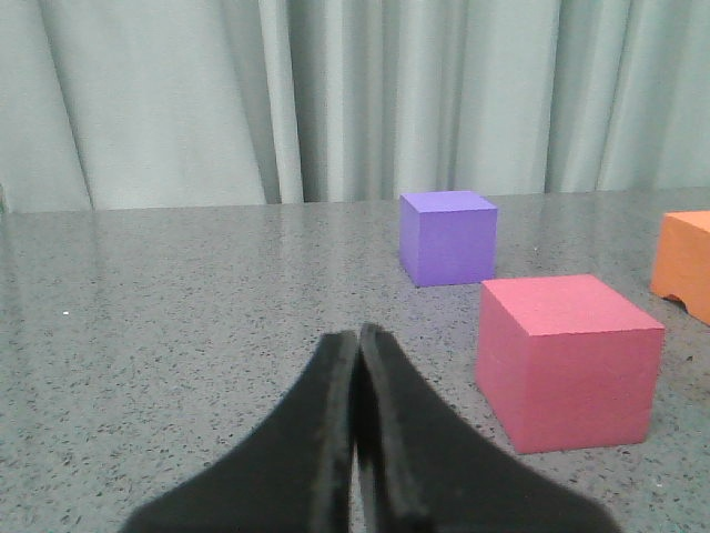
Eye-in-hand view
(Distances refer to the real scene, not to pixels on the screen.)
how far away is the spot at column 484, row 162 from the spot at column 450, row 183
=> approximately 52 mm
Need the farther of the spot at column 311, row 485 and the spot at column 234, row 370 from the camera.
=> the spot at column 234, row 370
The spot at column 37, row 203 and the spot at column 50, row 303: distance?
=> approximately 279 mm
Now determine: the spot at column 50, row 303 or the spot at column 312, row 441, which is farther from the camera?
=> the spot at column 50, row 303
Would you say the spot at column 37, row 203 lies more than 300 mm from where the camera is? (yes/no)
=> yes
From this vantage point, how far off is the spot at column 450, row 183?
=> approximately 714 mm
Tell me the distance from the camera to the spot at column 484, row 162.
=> approximately 685 mm
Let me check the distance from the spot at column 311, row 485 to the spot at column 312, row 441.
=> approximately 11 mm
